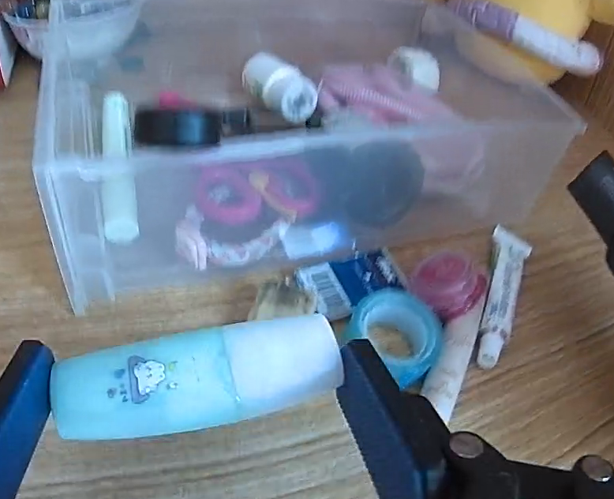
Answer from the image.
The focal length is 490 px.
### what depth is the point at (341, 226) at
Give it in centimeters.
Depth: 20.8 cm.

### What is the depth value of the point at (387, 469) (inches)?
It's roughly 3.3 in from the lens.

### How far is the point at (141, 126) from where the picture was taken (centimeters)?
Depth: 12.2 cm.

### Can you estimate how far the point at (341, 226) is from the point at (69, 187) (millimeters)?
Estimated: 115 mm.

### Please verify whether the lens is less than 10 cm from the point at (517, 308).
no

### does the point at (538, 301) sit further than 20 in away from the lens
no

